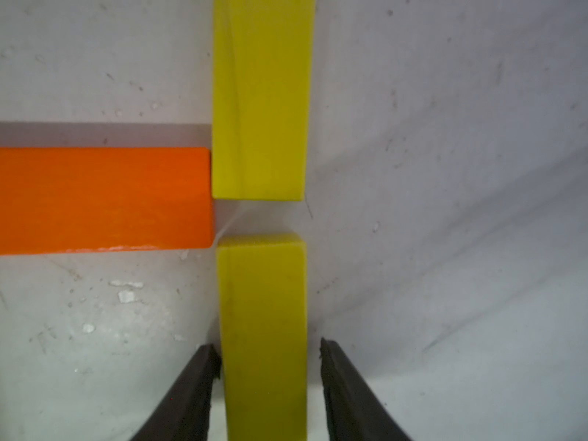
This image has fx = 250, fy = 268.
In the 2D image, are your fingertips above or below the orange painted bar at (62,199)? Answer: below
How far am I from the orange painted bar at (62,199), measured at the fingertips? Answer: 8.4 cm
